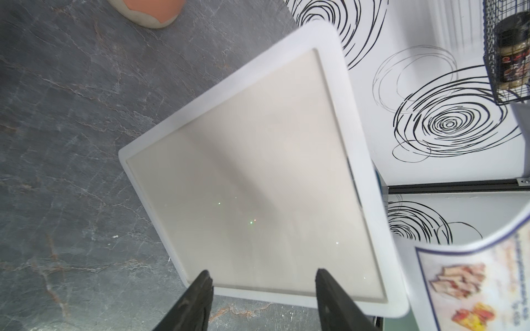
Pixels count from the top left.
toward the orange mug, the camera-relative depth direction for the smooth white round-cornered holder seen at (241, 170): farther
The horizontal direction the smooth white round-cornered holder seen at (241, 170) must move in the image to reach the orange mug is left.
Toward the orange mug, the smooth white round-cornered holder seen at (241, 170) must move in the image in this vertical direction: up.
